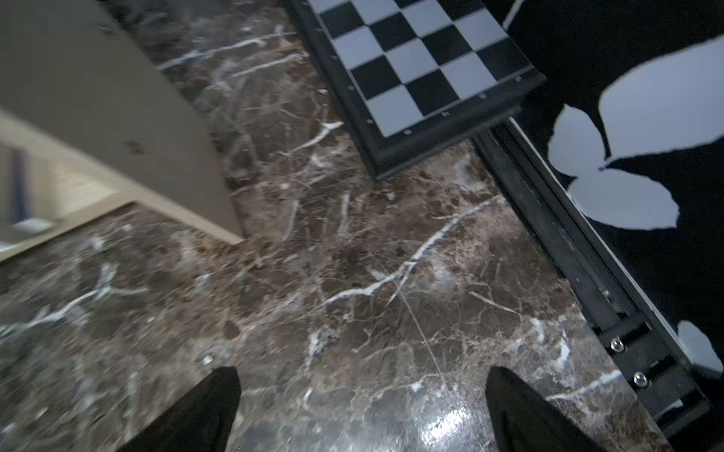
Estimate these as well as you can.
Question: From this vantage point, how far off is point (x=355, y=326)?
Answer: 22.8cm

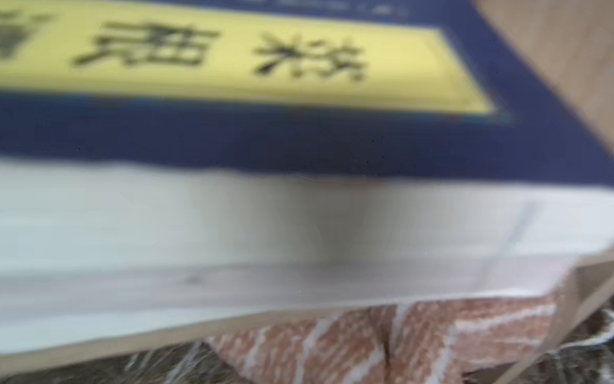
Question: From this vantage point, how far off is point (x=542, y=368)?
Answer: 16.4cm

